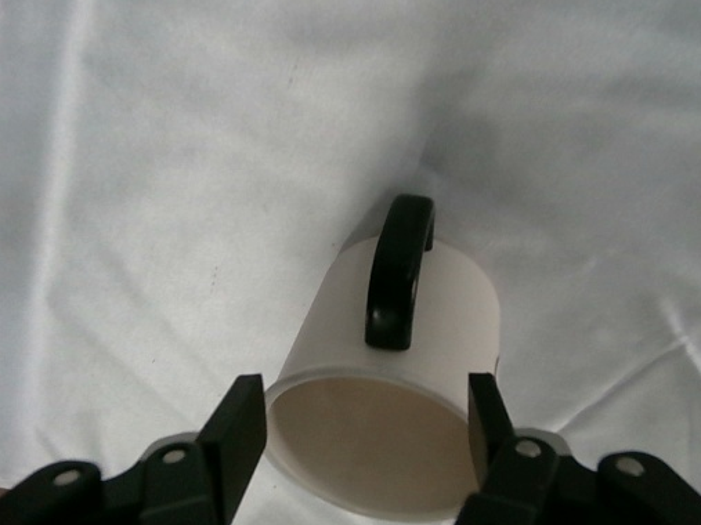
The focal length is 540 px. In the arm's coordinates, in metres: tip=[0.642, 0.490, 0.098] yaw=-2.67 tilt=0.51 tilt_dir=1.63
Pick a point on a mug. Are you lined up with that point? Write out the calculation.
Mug: pixel (368, 397)
Where the gripper would land: (375, 365)
Offset right in the picture ≈ -0.011 m
Offset up in the picture ≈ -0.050 m
Picture right, in the arm's axes = (cos(yaw), sin(yaw)) = (cos(-2.67), sin(-2.67)) = (-0.891, -0.454)
Picture up, in the arm's axes = (-sin(yaw), cos(yaw)) = (0.454, -0.891)
Move = offset right · picture right + offset up · picture up = -0.011 · (-0.891, -0.454) + (-0.050) · (0.454, -0.891) = (-0.013, 0.050) m
New position = tip + move = (0.642, 0.490) + (-0.013, 0.050) = (0.629, 0.540) m
Length of the move = √((-0.013)² + 0.050²) = 0.052 m
Lined up (within 0.02 m)? 0.052 ≥ 0.02, so no
